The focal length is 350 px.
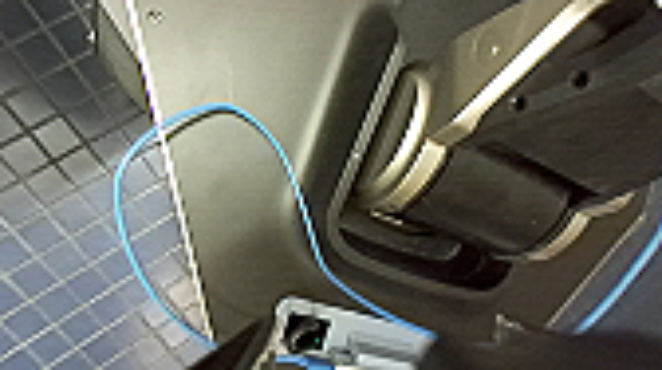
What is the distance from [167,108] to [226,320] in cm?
18.2

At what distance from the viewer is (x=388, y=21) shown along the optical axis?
0.302 m

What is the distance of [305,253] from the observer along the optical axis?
316 mm

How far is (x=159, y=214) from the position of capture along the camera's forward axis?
609mm

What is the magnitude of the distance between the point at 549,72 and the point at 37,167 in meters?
0.677

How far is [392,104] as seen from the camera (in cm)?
28.0

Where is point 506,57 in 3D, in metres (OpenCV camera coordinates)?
(0.099, -0.076, 0.194)

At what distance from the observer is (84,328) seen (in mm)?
604

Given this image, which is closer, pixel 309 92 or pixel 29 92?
pixel 309 92

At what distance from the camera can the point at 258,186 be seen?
0.987ft

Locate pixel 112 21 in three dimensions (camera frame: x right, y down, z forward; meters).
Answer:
(-0.169, -0.137, 0.278)

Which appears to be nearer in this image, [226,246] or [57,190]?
[226,246]

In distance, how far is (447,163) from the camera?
0.247 metres

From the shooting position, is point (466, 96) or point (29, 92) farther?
point (29, 92)

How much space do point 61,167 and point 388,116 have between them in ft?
1.796

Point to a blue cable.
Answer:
[293,183]

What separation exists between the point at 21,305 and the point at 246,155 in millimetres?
554

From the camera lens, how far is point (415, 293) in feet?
1.157
